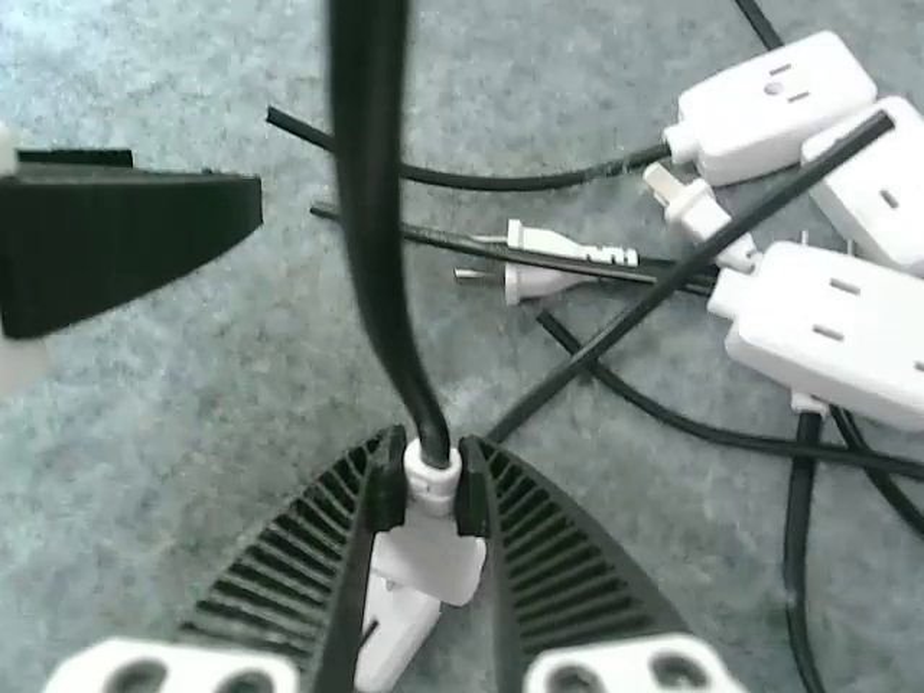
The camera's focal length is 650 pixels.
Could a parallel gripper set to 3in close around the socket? Yep
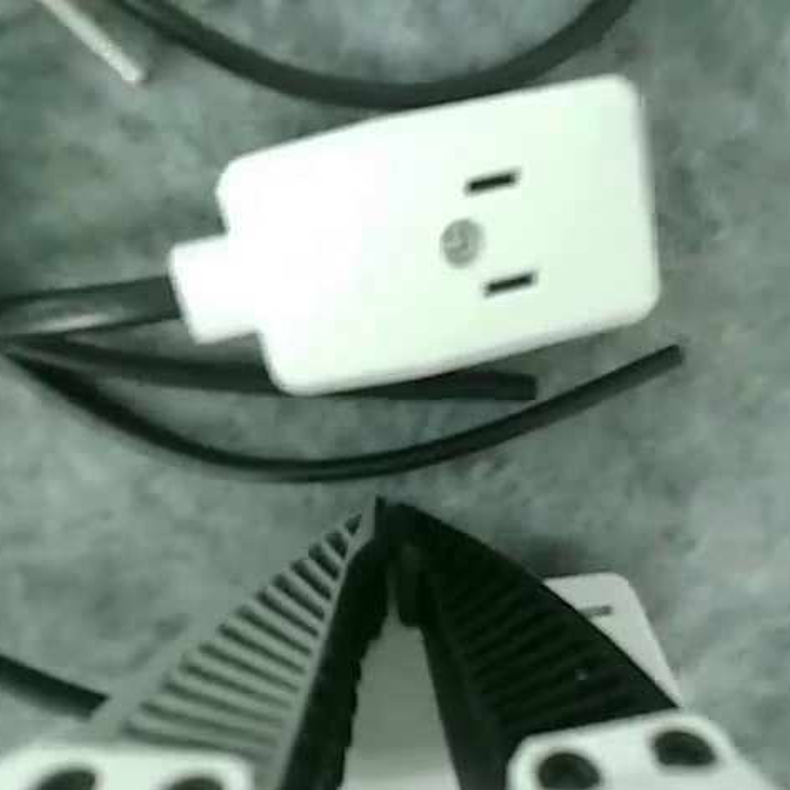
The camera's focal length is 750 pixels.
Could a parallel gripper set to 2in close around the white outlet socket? Yep
